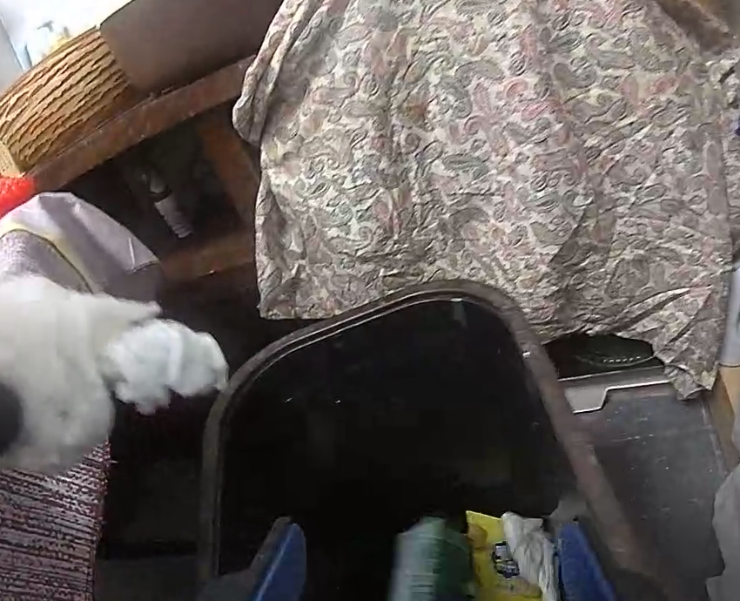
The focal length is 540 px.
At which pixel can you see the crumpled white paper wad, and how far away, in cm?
(166,362), 12.8 cm

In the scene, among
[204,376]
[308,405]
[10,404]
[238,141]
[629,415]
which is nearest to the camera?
[10,404]

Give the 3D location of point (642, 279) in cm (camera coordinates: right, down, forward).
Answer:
(33.2, -3.6, 60.1)

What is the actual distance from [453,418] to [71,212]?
0.327 meters

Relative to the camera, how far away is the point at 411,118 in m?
0.545

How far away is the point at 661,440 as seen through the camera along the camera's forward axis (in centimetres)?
71.2

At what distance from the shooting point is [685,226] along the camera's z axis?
1.780ft

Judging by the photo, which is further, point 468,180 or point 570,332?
point 570,332

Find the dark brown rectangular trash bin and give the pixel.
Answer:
(225,455)

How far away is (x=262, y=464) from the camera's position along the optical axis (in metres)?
0.349

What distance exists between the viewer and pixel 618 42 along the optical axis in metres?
0.454

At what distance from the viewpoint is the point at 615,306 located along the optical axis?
0.629 m

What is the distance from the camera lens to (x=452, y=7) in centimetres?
46.9

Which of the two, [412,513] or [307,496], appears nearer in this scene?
[307,496]

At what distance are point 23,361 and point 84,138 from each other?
0.641m

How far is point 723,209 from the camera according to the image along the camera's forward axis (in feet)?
1.688

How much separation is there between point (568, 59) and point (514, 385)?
0.352 meters

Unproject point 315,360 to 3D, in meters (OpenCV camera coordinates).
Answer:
(-0.038, 0.041, 0.369)

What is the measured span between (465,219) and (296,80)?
0.249 m
